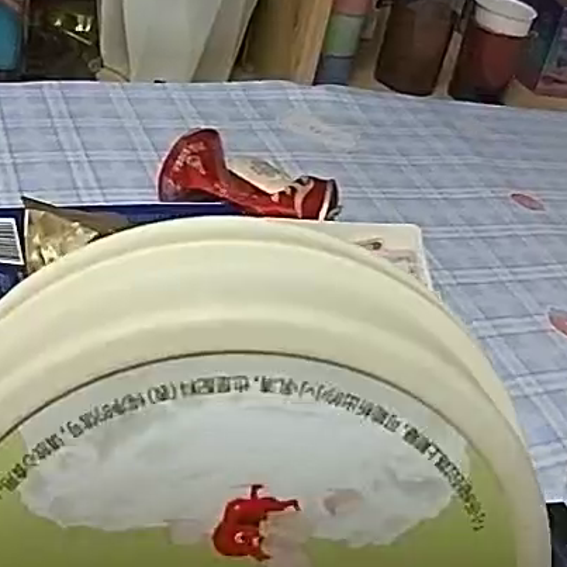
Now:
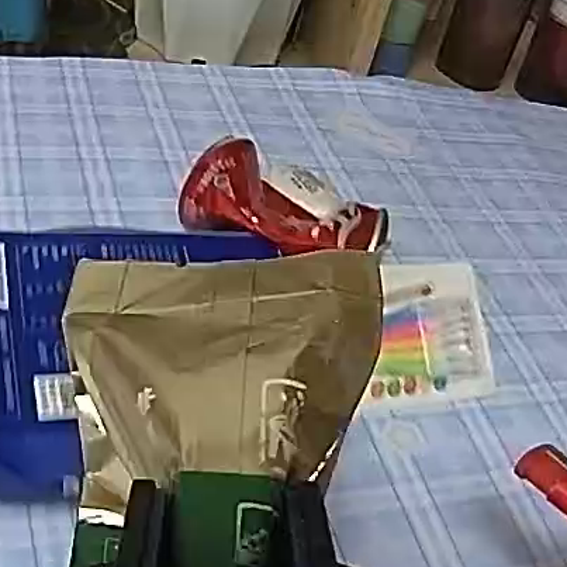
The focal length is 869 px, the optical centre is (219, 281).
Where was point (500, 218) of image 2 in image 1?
[437, 195]
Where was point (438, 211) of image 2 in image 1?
[380, 191]
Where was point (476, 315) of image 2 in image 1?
[421, 267]
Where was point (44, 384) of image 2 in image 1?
hidden
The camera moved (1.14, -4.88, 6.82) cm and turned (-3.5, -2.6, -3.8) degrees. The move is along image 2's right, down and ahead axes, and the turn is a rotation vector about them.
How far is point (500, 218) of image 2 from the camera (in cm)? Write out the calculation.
In image 1: (437, 195)
Lens distortion: too large to triangulate
Depth ≈ 54.9 cm
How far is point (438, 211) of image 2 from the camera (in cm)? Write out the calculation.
In image 1: (380, 191)
Lens distortion: small
With the camera's turn undone = (380, 191) rotated by (3.5, 2.6, 3.8) degrees = (430, 148)
Shift in y = 148 - 211 = -63 px
Pixels from centre = 148 - 281 = -133 px
Depth = (focal length * move down - pixels from centre * move ahead) / shift = (869 * (-4.88) - (-133) * 6.82) / (-63) = (-4240.72 - (-907.06)) / (-63) = -3333.66 / (-63) = 52.9 cm
